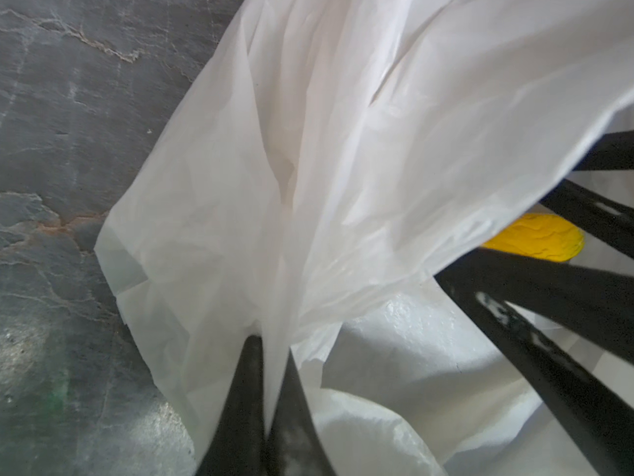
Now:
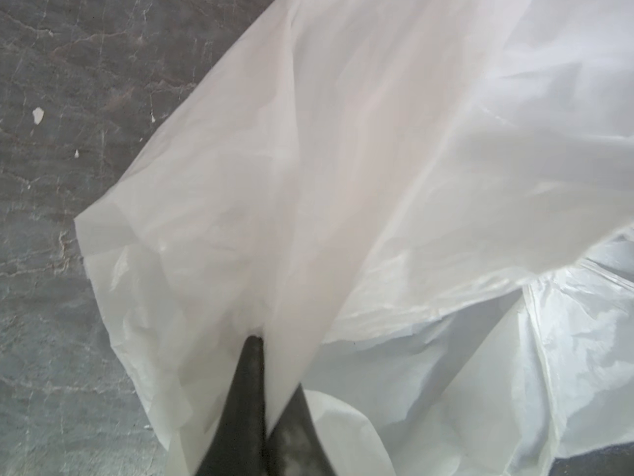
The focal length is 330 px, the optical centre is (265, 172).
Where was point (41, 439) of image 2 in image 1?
out of view
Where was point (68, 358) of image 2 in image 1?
out of view
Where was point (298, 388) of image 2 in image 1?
on the gripper
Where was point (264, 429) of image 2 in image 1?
on the gripper
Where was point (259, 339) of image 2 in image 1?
on the gripper
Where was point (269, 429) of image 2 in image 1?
on the gripper
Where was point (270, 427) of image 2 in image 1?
on the gripper
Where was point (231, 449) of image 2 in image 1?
on the gripper
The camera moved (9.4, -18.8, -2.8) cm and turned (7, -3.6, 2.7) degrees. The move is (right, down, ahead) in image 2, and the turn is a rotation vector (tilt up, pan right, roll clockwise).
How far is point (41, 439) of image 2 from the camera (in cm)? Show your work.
In image 1: out of view, so can't triangulate
Estimated depth ≈ 18.1 cm
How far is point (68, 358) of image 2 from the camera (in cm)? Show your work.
In image 1: out of view, so can't triangulate
Estimated depth ≈ 19.2 cm
